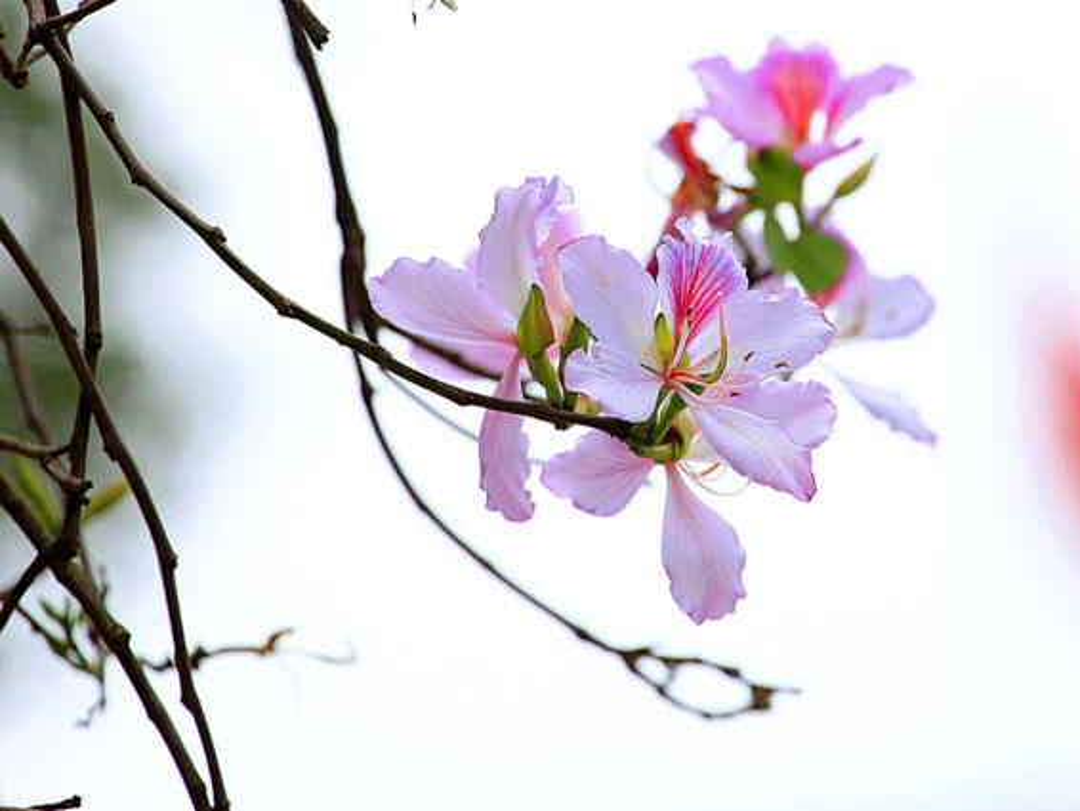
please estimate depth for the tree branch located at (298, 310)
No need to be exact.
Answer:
Around 618 mm
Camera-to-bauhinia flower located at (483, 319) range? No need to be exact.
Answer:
Around 691 mm
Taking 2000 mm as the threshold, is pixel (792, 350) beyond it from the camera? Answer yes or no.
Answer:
No
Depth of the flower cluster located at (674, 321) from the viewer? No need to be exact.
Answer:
Around 663 mm
